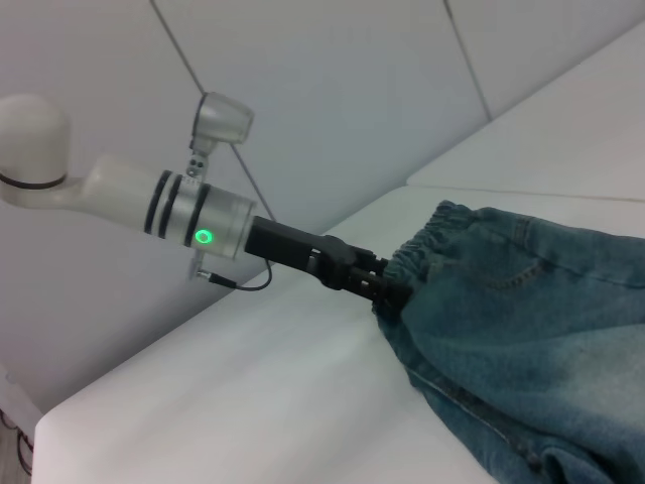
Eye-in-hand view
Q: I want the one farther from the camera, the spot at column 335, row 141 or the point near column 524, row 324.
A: spot at column 335, row 141
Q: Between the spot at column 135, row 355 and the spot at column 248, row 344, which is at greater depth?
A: spot at column 135, row 355
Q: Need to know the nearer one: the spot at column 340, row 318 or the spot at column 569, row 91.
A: spot at column 340, row 318
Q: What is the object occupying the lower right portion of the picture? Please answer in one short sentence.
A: It is a blue denim garment with a gathered waistband.
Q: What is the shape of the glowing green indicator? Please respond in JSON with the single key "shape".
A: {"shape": "ring"}
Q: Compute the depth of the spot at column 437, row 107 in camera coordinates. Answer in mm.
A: 937
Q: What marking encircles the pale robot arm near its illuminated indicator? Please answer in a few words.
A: Dark bands.
